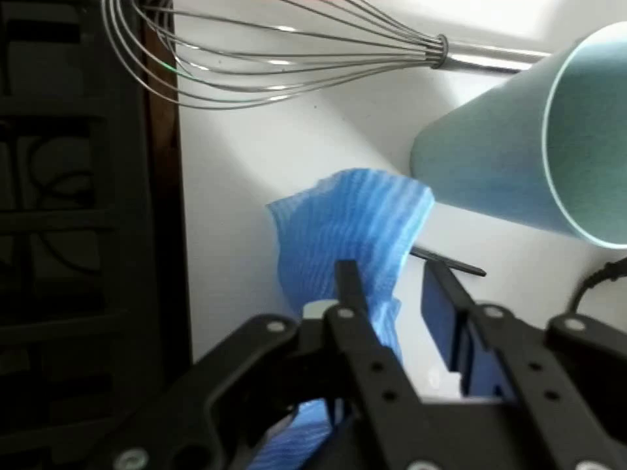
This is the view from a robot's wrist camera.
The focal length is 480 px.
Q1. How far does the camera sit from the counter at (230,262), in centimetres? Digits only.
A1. 27.6

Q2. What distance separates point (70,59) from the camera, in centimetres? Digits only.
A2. 23.9

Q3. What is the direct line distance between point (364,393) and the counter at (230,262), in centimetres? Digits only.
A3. 19.7

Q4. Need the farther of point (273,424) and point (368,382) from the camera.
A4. point (273,424)

